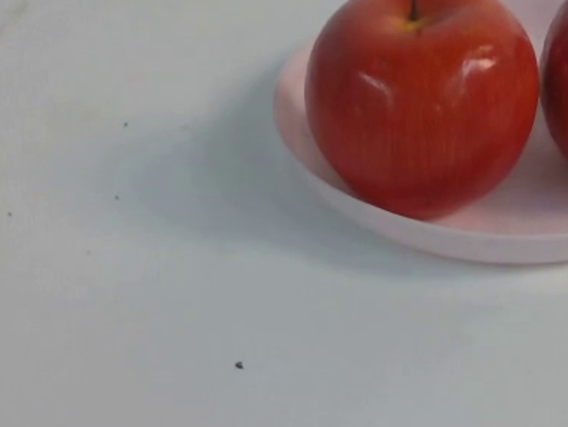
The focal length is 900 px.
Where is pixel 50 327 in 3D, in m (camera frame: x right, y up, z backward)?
(-0.079, -0.039, -0.310)

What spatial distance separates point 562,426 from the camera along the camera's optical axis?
25.4 cm

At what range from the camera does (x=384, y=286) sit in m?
0.307

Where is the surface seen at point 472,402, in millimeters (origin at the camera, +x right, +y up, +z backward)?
(56, -56, -264)

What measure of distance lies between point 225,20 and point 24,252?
0.184 metres

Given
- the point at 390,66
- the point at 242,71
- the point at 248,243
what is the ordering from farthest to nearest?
the point at 242,71, the point at 248,243, the point at 390,66

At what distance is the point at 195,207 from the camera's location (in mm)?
354

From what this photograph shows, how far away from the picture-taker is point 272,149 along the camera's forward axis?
1.243 feet

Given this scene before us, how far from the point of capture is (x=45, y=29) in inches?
19.03

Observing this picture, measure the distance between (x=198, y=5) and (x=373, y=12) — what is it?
213 mm

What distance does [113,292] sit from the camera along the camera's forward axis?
320mm

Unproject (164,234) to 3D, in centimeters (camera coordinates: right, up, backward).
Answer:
(-4.5, -0.8, -34.2)

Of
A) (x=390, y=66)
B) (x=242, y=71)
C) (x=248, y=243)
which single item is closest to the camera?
(x=390, y=66)

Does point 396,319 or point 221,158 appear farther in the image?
point 221,158

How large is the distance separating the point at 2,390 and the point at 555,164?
0.707 feet

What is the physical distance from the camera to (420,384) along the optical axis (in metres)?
0.272

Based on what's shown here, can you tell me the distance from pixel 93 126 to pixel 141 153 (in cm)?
3.3

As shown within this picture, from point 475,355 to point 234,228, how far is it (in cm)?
10.7

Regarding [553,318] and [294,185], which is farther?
[294,185]

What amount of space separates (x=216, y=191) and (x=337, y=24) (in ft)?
0.302

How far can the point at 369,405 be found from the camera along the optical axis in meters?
0.268

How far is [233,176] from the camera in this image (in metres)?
0.367

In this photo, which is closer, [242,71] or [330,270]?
[330,270]
